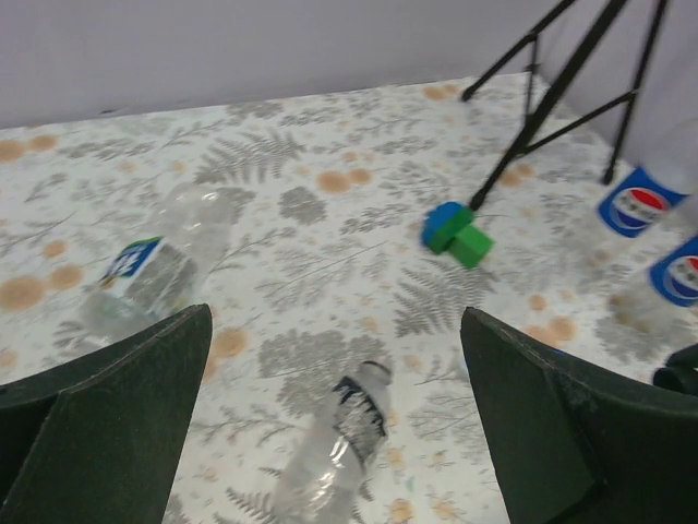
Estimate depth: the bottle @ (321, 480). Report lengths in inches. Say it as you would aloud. twelve inches
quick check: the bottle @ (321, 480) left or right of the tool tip left
